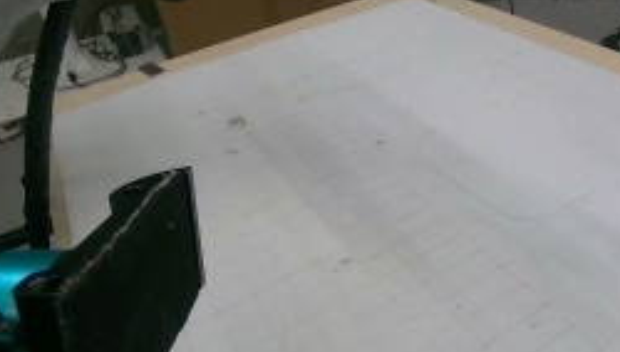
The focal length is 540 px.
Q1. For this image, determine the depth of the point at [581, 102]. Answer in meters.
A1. I'd say 0.467 meters.

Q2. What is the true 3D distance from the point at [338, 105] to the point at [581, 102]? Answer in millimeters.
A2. About 230 millimeters apart.

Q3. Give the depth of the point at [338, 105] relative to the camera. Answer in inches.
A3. I'd say 21.4 inches.

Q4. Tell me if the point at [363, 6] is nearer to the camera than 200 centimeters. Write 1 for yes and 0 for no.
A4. 1

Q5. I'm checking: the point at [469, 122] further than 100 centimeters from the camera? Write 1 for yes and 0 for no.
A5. 0

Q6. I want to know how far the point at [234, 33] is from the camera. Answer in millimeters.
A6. Looks like 2055 millimeters.

